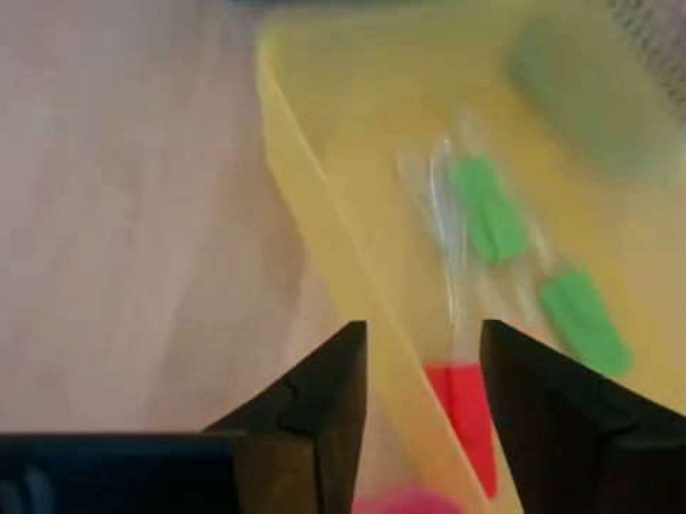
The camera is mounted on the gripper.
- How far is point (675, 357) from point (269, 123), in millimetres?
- About 254 millimetres.
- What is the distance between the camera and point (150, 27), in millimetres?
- About 243 millimetres.
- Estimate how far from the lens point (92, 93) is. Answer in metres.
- About 0.223 metres.
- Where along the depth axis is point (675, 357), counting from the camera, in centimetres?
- About 24.9 centimetres.
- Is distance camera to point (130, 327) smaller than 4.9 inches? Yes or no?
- No.
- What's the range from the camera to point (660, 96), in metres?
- About 0.235 metres.
